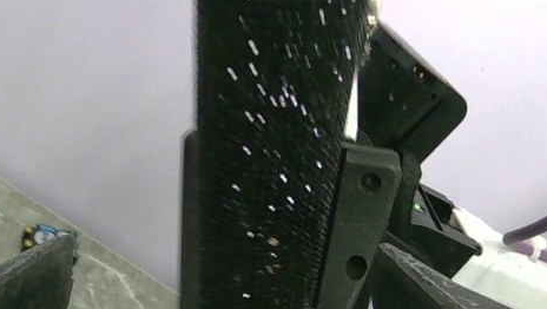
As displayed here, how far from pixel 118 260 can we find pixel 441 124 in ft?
1.822

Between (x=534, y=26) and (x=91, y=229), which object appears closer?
(x=534, y=26)

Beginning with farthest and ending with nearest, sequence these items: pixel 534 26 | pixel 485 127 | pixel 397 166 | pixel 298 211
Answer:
pixel 485 127 → pixel 534 26 → pixel 397 166 → pixel 298 211

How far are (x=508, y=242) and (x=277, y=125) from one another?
0.293 m

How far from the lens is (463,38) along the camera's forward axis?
0.601 m

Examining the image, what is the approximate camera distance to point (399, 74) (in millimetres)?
264

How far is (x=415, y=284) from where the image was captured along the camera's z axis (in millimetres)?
111

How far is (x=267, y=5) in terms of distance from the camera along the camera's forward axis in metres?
0.102

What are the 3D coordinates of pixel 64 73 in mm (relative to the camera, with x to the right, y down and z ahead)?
(-284, -109, 681)

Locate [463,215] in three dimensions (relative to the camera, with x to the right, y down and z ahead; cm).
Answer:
(13.2, 4.3, 36.1)

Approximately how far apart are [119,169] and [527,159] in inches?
21.01

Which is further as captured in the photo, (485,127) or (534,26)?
(485,127)

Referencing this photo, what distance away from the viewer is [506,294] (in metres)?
0.339

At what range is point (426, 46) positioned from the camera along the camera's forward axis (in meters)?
0.610

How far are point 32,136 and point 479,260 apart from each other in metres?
0.625

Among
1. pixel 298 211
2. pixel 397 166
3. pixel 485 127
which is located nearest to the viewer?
pixel 298 211

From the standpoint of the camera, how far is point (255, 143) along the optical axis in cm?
12.1

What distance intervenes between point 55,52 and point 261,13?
64.7 centimetres

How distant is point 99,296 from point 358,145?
53.5 centimetres

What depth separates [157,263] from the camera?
73.9 centimetres

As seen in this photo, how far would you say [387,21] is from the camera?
0.609 meters

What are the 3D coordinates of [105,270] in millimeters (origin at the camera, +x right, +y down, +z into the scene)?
(-231, 159, 676)

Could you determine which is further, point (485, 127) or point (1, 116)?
point (1, 116)
